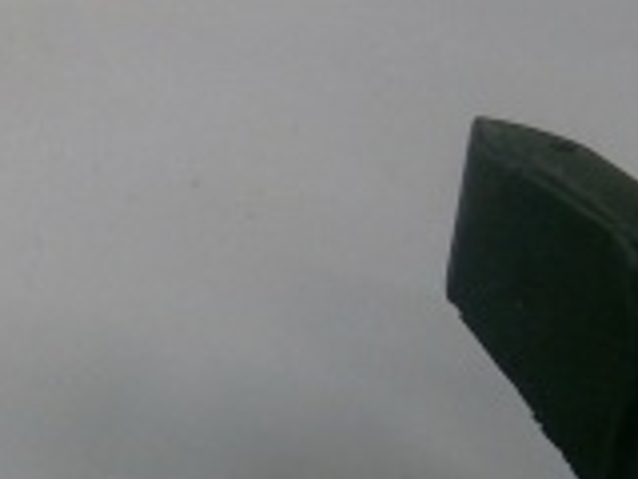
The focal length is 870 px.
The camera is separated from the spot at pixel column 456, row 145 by 19.1 cm.
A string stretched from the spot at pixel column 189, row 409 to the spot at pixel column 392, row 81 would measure 9.4 cm.
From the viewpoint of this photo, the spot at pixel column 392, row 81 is 20.4 cm away.
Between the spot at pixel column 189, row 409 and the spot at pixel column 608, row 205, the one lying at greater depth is the spot at pixel column 189, row 409.
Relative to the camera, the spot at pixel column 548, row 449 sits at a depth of 14.7 cm.
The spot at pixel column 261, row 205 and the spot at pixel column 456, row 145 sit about 4.3 cm from each other.
